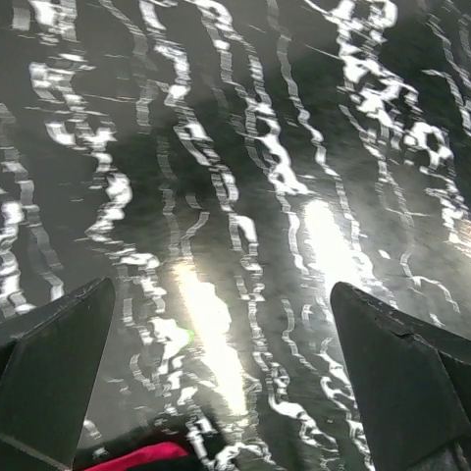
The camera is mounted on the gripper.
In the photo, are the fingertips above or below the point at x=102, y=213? below
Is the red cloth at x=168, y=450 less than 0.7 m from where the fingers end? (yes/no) yes
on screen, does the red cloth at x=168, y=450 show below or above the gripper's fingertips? below
